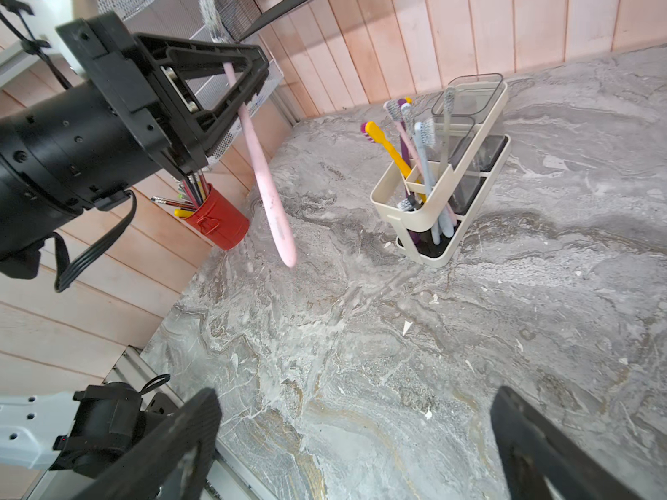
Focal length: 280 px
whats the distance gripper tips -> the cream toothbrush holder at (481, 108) about 38.9 cm
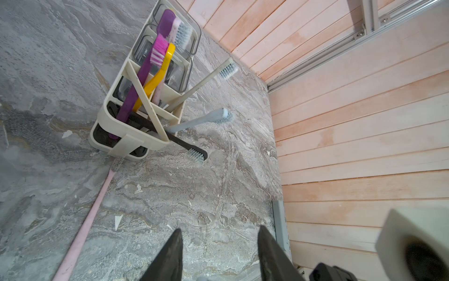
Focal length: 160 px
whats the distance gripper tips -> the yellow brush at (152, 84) about 14.9 cm
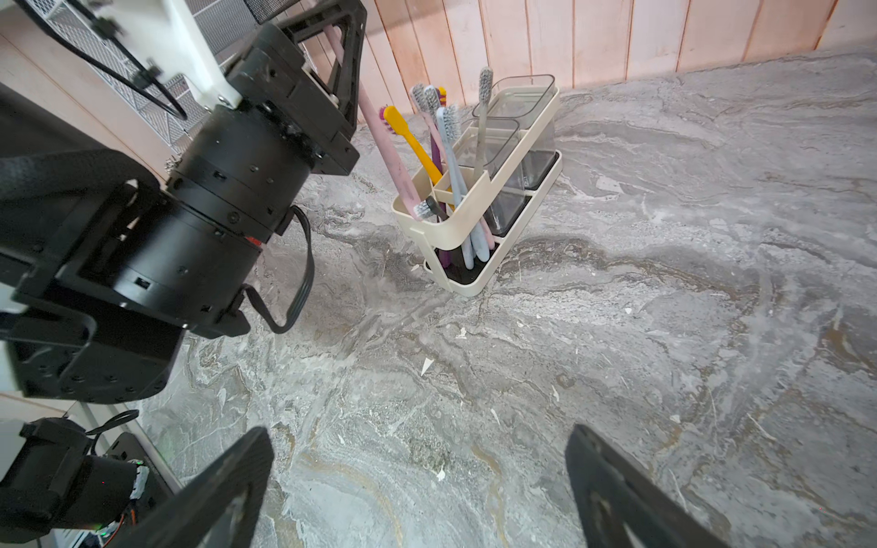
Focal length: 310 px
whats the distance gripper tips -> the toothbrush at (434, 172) about 26.4 cm
